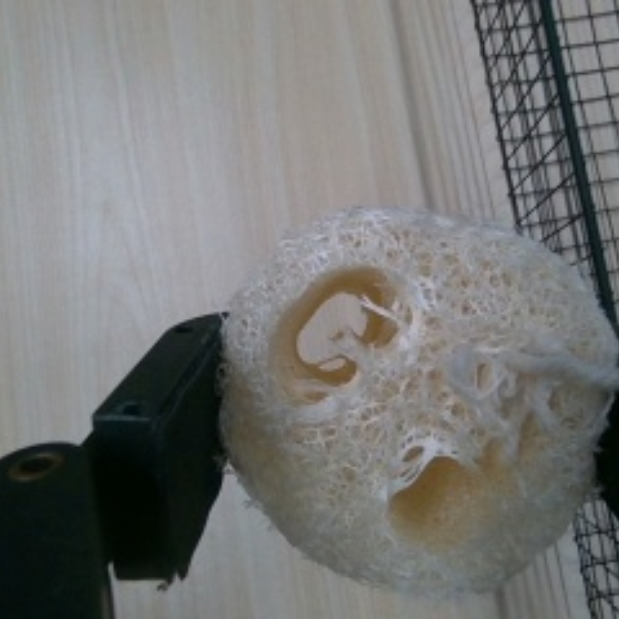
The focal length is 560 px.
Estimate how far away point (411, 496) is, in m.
0.074
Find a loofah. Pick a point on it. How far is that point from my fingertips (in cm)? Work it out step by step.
Where the fingertips would meet: at (389, 341), depth ≈ 11.2 cm
Loofah: at (411, 432), depth ≈ 7.1 cm
Ahead = object depth - fingertip depth = 7.1 - 11.2 = -4.1 cm
Right of the fingertips ≈ 0.0 cm
Down from the fingertips ≈ 0.9 cm
Total distance = √(ahead² + right² + down²) = √((-4.1)² + 0.0² + 0.9²) = 4.2 cm
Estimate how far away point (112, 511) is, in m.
0.068
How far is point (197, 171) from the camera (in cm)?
25.1
